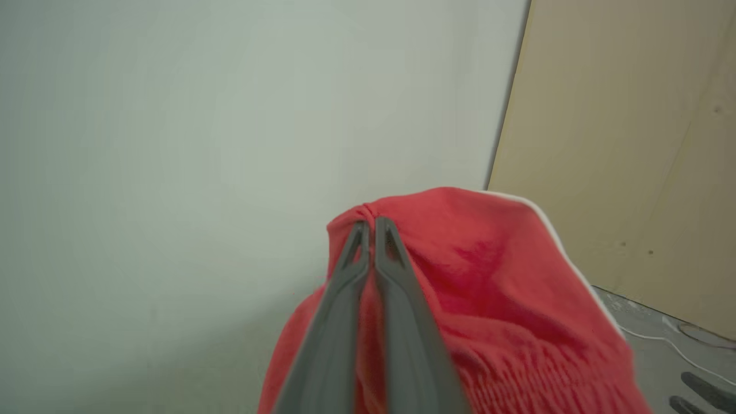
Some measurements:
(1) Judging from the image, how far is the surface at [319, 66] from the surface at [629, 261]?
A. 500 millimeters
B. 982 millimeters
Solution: B
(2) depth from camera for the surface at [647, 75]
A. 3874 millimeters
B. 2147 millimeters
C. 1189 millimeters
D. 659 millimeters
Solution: D
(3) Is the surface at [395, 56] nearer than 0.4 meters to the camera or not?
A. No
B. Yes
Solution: A
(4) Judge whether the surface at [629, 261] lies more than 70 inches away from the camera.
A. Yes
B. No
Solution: B
